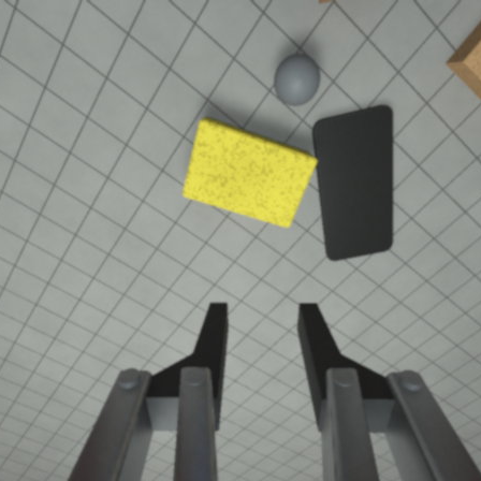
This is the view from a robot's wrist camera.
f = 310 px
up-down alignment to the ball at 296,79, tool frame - Up: 0.079m
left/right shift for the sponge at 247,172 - Left: 0.007m
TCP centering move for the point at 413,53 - Right: 0.141m; up: 0.102m
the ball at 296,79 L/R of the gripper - Right
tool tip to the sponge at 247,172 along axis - 0.212m
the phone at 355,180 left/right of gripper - Right
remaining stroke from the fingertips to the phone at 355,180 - 0.244m
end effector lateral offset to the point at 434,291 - Right: 0.233m
